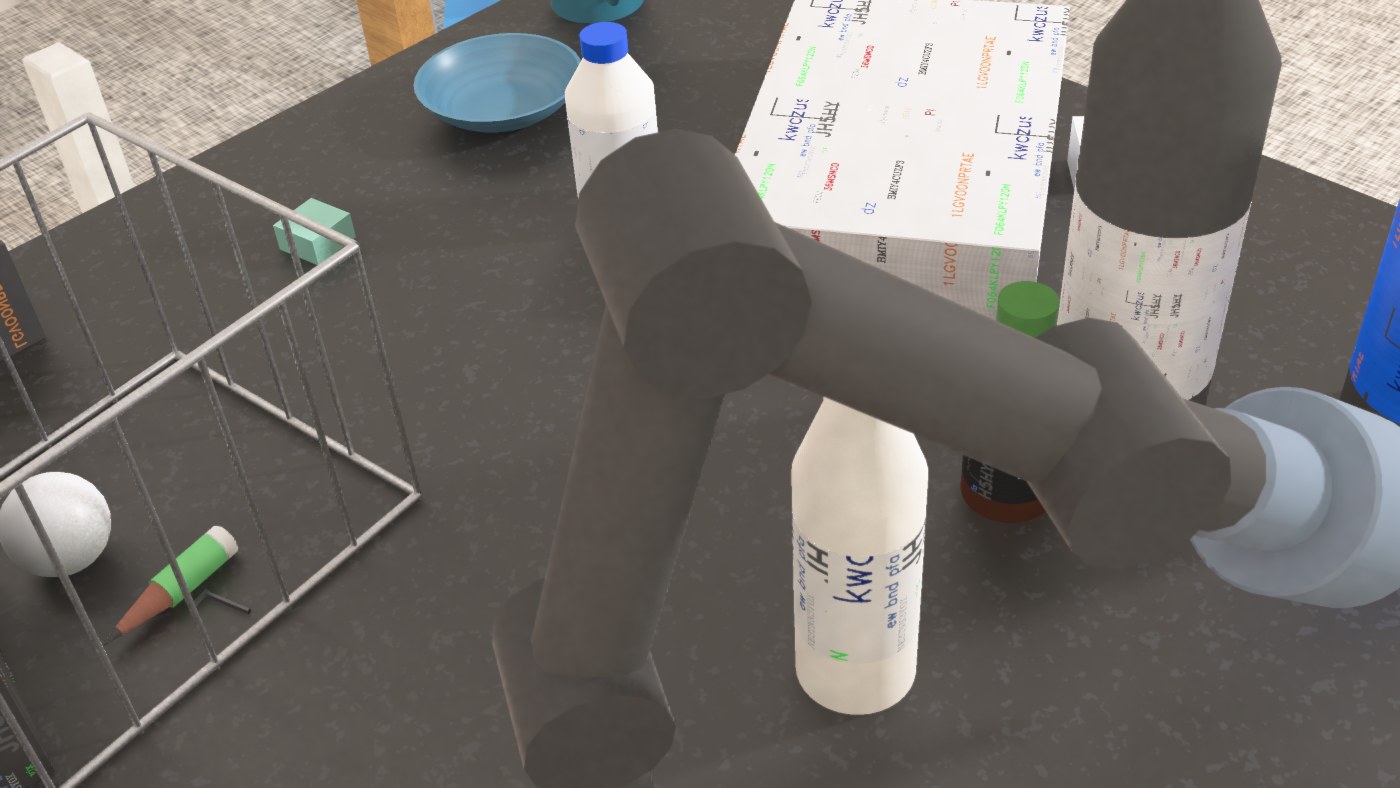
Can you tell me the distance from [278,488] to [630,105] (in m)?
0.327

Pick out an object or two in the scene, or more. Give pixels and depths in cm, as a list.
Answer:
- marker [165,583]: 82.2 cm
- ball [63,520]: 82.0 cm

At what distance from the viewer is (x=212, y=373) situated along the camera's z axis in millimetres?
965

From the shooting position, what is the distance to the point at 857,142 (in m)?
1.020

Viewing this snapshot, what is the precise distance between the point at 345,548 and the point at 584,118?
1.068 feet

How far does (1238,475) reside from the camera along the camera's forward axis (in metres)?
0.542

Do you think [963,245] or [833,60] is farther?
[833,60]

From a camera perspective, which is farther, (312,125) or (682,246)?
(312,125)

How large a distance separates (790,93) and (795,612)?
44.9cm

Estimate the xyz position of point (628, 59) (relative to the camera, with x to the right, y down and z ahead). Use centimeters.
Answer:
(-4.6, -21.5, 99.9)

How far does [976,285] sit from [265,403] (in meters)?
0.438

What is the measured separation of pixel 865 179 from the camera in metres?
0.988

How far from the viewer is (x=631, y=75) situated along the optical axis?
998mm

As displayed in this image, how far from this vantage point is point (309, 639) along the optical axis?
2.663ft

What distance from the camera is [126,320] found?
3.344ft

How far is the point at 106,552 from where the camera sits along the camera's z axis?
866 millimetres

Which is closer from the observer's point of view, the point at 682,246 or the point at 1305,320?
the point at 682,246

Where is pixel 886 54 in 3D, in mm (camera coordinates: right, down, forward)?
(132, -240, 1100)
